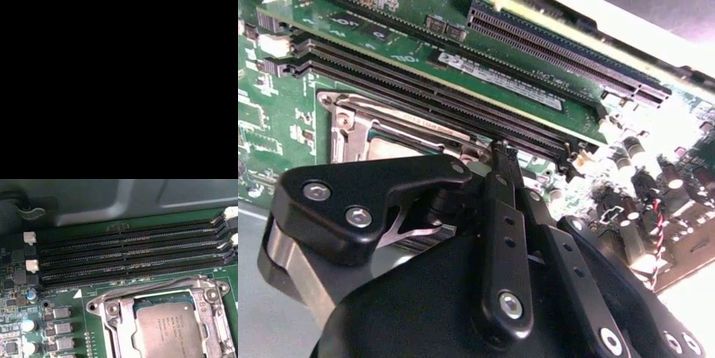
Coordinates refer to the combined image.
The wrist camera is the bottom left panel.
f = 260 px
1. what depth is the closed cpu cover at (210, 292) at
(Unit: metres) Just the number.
0.184
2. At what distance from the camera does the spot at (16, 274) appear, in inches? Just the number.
6.9
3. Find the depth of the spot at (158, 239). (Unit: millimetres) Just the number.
196
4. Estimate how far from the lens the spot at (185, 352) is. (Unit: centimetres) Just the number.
16.7
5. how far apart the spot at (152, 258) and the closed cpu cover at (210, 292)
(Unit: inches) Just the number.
1.8
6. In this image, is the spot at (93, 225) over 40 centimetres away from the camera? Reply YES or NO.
NO
